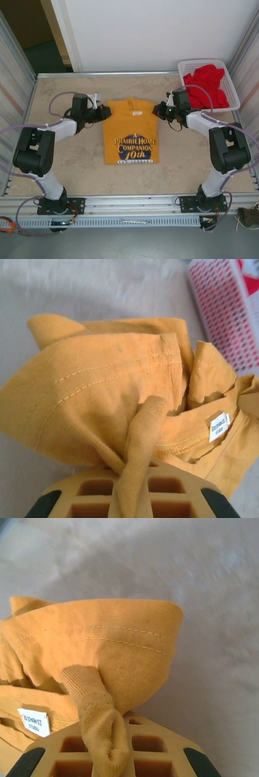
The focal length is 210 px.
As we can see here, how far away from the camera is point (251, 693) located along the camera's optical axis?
0.141m

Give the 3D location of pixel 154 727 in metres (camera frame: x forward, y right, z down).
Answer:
(0.078, 0.009, 0.029)

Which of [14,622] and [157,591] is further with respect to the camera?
[157,591]

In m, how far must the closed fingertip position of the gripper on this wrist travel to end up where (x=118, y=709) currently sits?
0.013

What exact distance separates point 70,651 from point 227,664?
0.106 m

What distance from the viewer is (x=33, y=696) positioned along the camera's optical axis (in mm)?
136

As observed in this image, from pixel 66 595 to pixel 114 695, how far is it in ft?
0.781

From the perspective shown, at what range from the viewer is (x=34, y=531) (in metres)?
0.368

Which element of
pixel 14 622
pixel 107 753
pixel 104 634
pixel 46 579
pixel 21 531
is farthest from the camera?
pixel 21 531

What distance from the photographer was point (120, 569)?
0.221 metres

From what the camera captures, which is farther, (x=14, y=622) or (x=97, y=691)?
(x=14, y=622)

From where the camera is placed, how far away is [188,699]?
168mm

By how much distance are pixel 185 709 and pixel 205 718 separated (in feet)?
0.050

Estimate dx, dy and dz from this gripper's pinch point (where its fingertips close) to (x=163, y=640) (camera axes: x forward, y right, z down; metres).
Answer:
(0.000, 0.021, -0.037)

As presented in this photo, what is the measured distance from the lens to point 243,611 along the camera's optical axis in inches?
5.70

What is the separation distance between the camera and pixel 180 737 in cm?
7.1

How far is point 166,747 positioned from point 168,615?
0.053 m

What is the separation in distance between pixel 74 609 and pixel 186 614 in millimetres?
95

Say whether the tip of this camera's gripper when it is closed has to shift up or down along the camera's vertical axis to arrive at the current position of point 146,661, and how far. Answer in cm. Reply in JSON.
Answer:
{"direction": "up", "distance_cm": 2.7}

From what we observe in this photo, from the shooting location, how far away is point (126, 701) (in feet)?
0.284

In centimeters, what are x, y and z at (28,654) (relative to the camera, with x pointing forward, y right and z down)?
(13.7, -6.7, 0.5)

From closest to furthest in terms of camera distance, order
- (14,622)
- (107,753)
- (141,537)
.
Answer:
(107,753)
(14,622)
(141,537)

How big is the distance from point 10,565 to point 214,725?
0.494m

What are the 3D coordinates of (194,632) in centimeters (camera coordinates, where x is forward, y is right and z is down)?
(16.7, 4.9, -1.1)

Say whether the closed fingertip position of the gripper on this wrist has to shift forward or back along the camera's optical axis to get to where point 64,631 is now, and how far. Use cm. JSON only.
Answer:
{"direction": "forward", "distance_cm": 2.5}

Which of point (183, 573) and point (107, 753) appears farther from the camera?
point (183, 573)

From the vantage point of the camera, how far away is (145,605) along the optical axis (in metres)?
0.094
